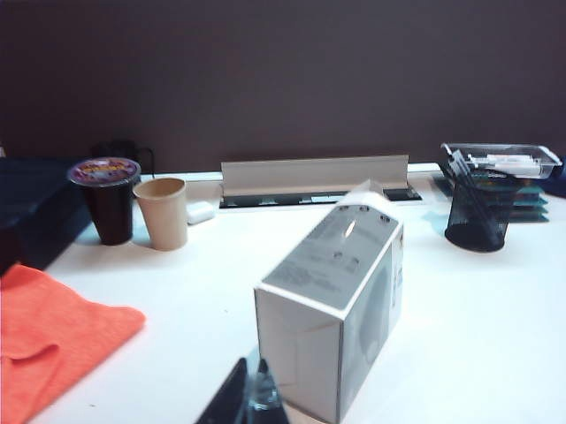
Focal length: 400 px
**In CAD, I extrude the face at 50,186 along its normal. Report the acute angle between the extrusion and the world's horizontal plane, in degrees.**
Approx. 88 deg.

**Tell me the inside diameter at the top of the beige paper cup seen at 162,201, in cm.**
Approx. 6.3 cm.

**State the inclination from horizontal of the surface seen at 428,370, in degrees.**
Approx. 0 deg.

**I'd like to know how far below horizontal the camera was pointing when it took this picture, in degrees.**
Approx. 27 deg.

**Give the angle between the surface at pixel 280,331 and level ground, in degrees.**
Approx. 89 deg.

